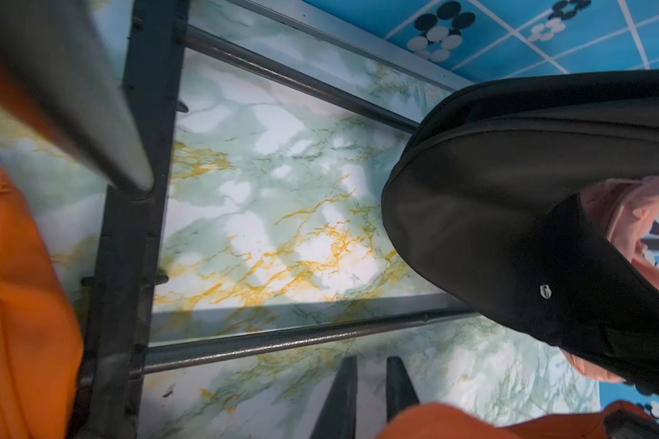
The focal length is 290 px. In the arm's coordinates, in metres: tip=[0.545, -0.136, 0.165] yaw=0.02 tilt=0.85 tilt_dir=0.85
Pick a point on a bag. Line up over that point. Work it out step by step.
Bag: at (639, 118)
Where the gripper would land: (244, 304)
Gap right in the image ≈ 0.101 m
Gap up in the image ≈ 0.089 m
Image right, in the arm's axes = (cos(yaw), sin(yaw)) = (cos(0.02), sin(0.02)) = (1.000, 0.020)
Image up, in the arm's axes = (-sin(yaw), cos(yaw)) = (-0.020, 1.000)
Move = gap right · image right + gap up · image up = 0.101 · (1.000, 0.020) + 0.089 · (-0.020, 1.000) = (0.099, 0.091) m
Goal = tip + move = (0.545, -0.136) + (0.099, 0.091) = (0.644, -0.045) m
Distance to move = √(0.099² + 0.091²) = 0.134 m
Lined up already (within 0.02 m)? 0.134 ≥ 0.02, so no
